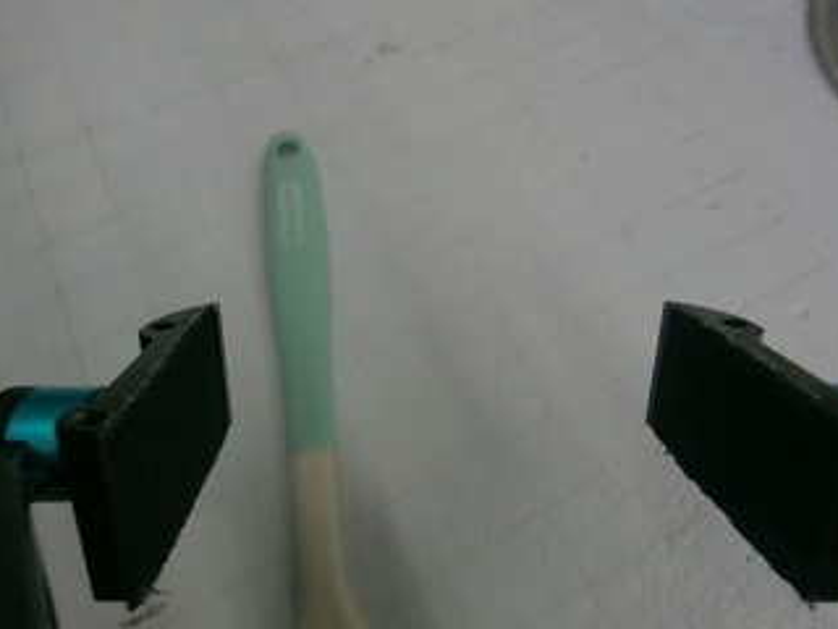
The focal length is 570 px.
Ignore everything else; how wide is the green handle, in cm?
1.6 cm.
